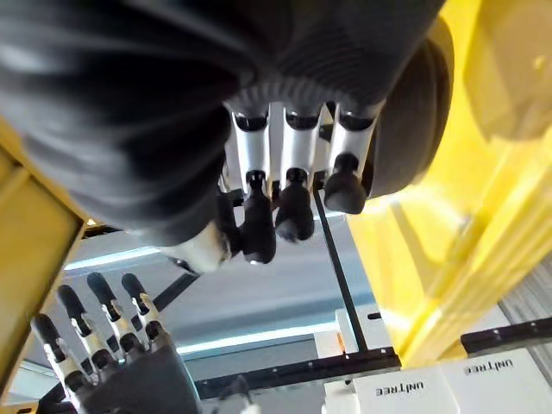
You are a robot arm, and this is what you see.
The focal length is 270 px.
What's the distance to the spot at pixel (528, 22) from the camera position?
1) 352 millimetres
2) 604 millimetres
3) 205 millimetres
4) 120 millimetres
4) 120 millimetres
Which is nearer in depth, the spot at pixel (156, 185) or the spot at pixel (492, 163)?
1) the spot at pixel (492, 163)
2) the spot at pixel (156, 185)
2) the spot at pixel (156, 185)
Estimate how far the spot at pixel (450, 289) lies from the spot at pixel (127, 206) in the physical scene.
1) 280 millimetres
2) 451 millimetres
1) 280 millimetres
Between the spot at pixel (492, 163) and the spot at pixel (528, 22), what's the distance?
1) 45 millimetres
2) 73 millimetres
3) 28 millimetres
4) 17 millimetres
2) 73 millimetres
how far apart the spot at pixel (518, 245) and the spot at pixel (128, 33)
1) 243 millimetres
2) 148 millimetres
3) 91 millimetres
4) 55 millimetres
1) 243 millimetres
